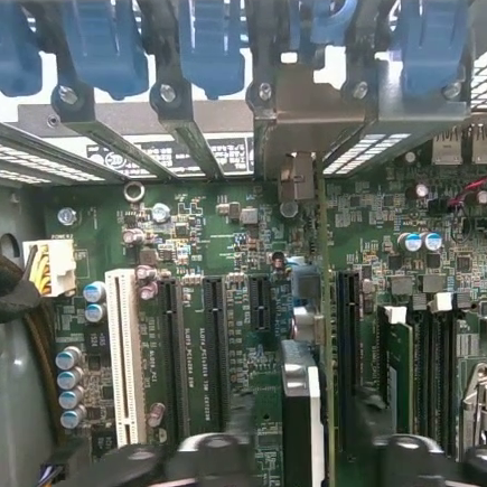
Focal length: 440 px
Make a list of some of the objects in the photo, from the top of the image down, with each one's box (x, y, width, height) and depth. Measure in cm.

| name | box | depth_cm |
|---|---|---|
| white power connector | [22, 238, 54, 59] | 17.8 |
| white expansion slot | [105, 269, 42, 178] | 18.8 |
| black expansion slot | [336, 271, 24, 181] | 20.0 |
| black expansion slot | [249, 274, 23, 59] | 20.1 |
| black expansion slot | [203, 277, 27, 154] | 20.0 |
| black expansion slot | [158, 279, 32, 173] | 20.6 |
| blue capacitor | [55, 346, 27, 25] | 19.5 |
| blue capacitor | [57, 367, 26, 23] | 19.5 |
| blue capacitor | [58, 386, 26, 24] | 19.6 |
| blue capacitor | [60, 405, 26, 25] | 19.6 |

